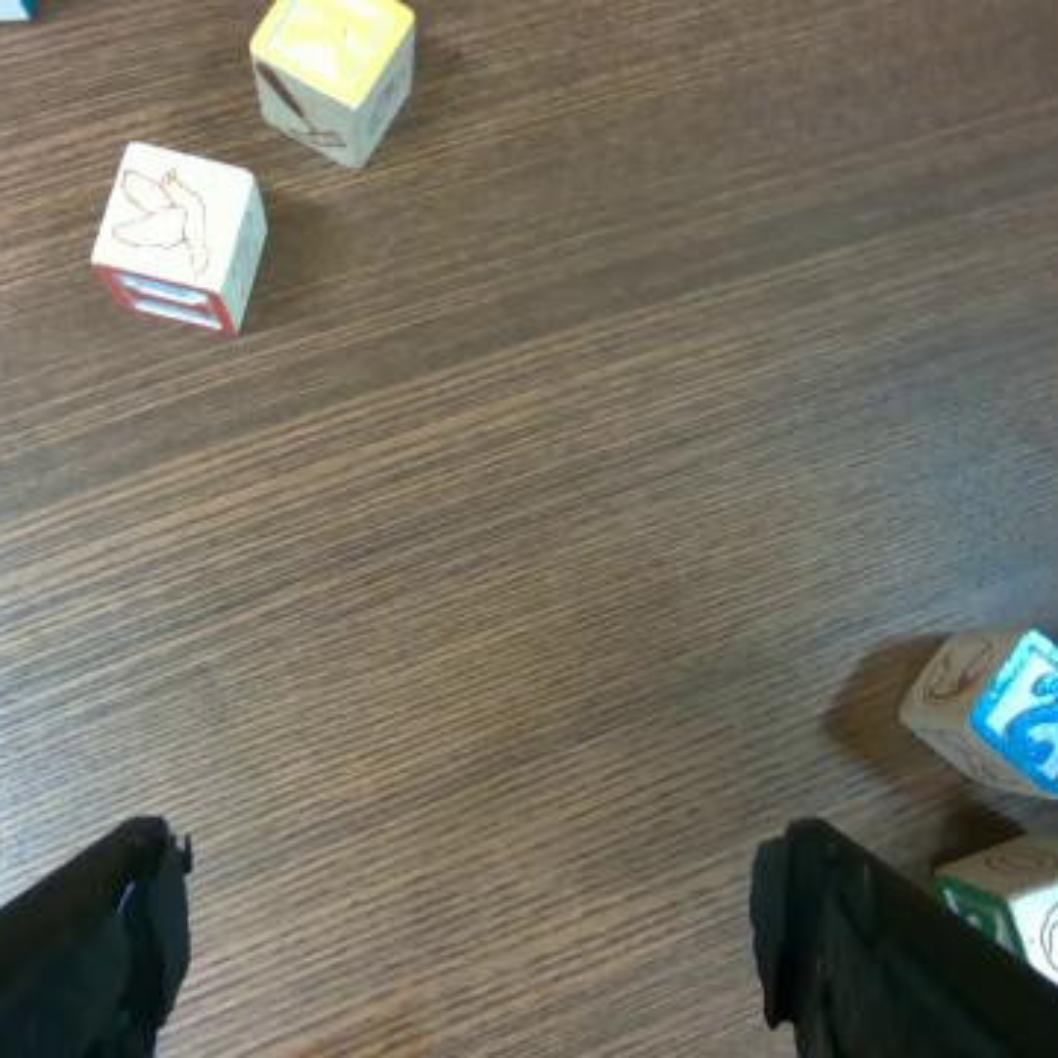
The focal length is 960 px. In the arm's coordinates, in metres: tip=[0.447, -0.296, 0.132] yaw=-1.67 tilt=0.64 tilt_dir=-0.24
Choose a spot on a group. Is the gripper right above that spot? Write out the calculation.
Group: at (1041, 715)
Where the gripper would land: (425, 768)
Gap right in the image ≈ 0.140 m
Gap up in the image ≈ 0.014 m
Image right, in the arm's axes = (cos(yaw), sin(yaw)) = (cos(-1.67), sin(-1.67)) = (-0.099, -0.995)
Image up, in the arm's axes = (-sin(yaw), cos(yaw)) = (0.995, -0.099)
Move = gap right × image right + gap up × image up = 0.140 × (-0.099, -0.995) + 0.014 × (0.995, -0.099) = (0.000, -0.141) m
New position = tip + move = (0.447, -0.296) + (0.000, -0.141) = (0.447, -0.437) m
Length of the move = √(0.000² + (-0.141)²) = 0.141 m
Lined up (within 0.02 m)? 0.141 ≥ 0.02, so no
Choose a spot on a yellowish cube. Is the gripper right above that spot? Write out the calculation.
Yellowish cube: at (333, 69)
Where the gripper would land: (425, 768)
Gap right in the image ≈ -0.026 m
Gap up in the image ≈ 0.161 m
Image right, in the arm's axes = (cos(yaw), sin(yaw)) = (cos(-1.67), sin(-1.67)) = (-0.099, -0.995)
Image up, in the arm's axes = (-sin(yaw), cos(yaw)) = (0.995, -0.099)
Move = gap right × image right + gap up × image up = -0.026 × (-0.099, -0.995) + 0.161 × (0.995, -0.099) = (0.163, 0.010) m
New position = tip + move = (0.447, -0.296) + (0.163, 0.010) = (0.610, -0.286) m
Length of the move = √(0.163² + 0.010²) = 0.163 m
Lined up (within 0.02 m)? 0.163 ≥ 0.02, so no
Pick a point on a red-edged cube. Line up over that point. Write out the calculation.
Red-edged cube: at (177, 239)
Where the gripper would land: (425, 768)
Gap right in the image ≈ -0.059 m
Gap up in the image ≈ 0.117 m
Image right, in the arm's axes = (cos(yaw), sin(yaw)) = (cos(-1.67), sin(-1.67)) = (-0.099, -0.995)
Image up, in the arm's axes = (-sin(yaw), cos(yaw)) = (0.995, -0.099)
Move = gap right × image right + gap up × image up = -0.059 × (-0.099, -0.995) + 0.117 × (0.995, -0.099) = (0.122, 0.047) m
New position = tip + move = (0.447, -0.296) + (0.122, 0.047) = (0.569, -0.249) m
Length of the move = √(0.122² + 0.047²) = 0.131 m
Lined up already (within 0.02 m)? 0.131 ≥ 0.02, so no
